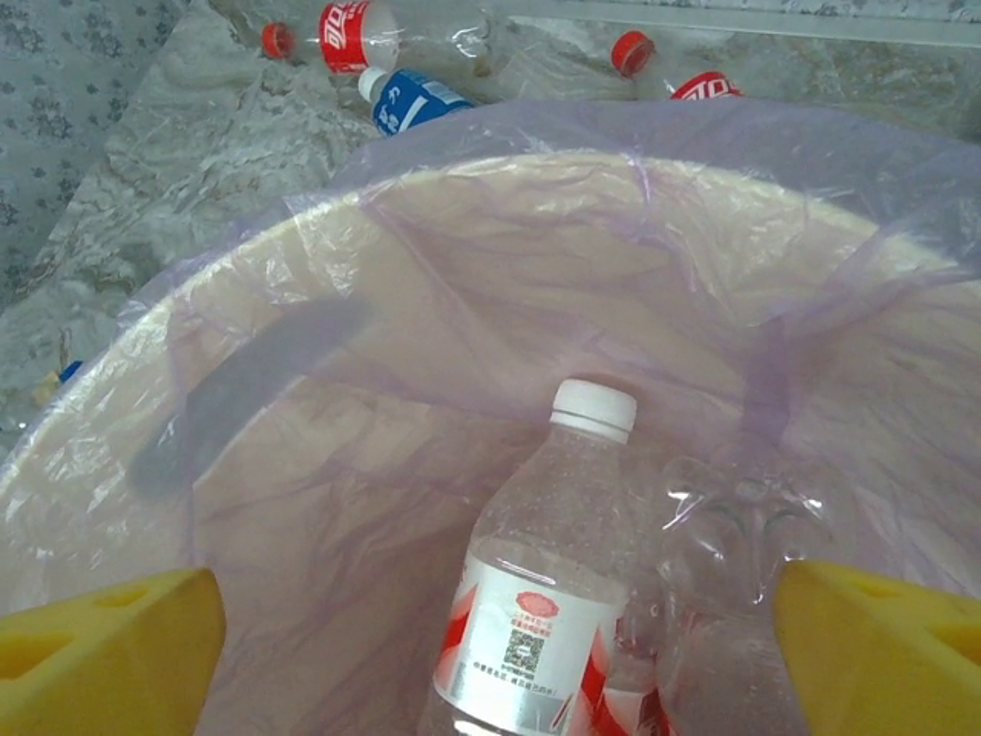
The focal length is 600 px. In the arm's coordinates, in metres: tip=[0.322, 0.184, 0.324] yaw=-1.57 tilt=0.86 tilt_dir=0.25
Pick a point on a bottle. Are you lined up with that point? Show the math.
Bottle: at (543, 591)
Spot straight below the gripper: (601, 602)
Error right in the image ≈ -0.019 m
Error up in the image ≈ 0.004 m
Image right, in the arm's axes = (cos(yaw), sin(yaw)) = (cos(-1.57), sin(-1.57)) = (0.001, -1.000)
Image up, in the arm's axes = (-sin(yaw), cos(yaw)) = (1.000, 0.001)
Move = error right * image right + error up * image up = -0.019 * (0.001, -1.000) + 0.004 * (1.000, 0.001) = (0.004, 0.019) m
Target = tip + move = (0.322, 0.184) + (0.004, 0.019) = (0.326, 0.203) m
Length of the move = sqrt(0.004^2 + 0.019^2) = 0.019 m
Lined up (within 0.02 m)? 0.019 < 0.02, so yes
